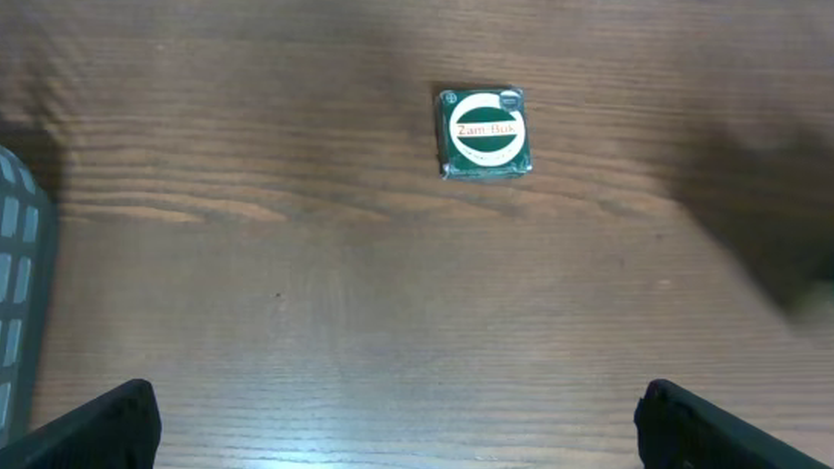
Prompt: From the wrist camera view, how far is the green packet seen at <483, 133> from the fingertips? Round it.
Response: Around 0.29 m to the green packet seen at <483, 133>.

